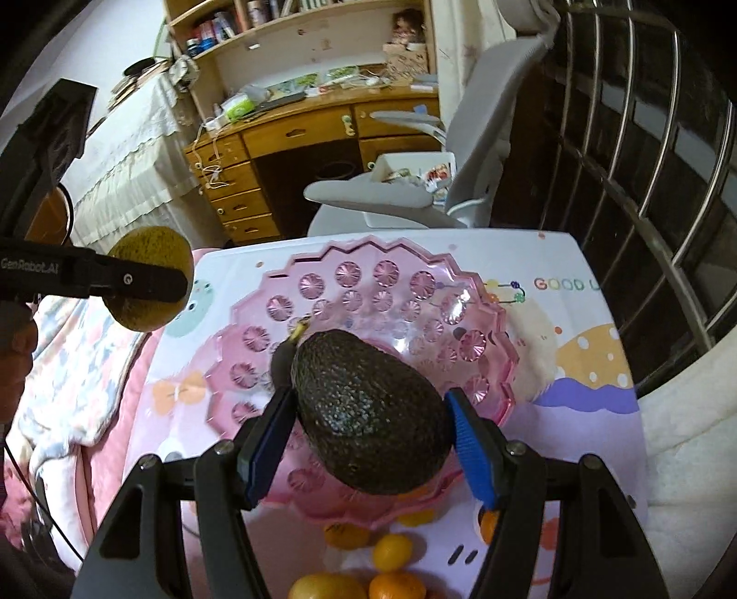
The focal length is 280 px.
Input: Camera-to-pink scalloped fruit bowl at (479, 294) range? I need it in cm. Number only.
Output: 24.1
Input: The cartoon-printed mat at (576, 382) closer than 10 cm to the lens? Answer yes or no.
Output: No
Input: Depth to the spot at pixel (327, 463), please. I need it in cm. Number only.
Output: 9.6
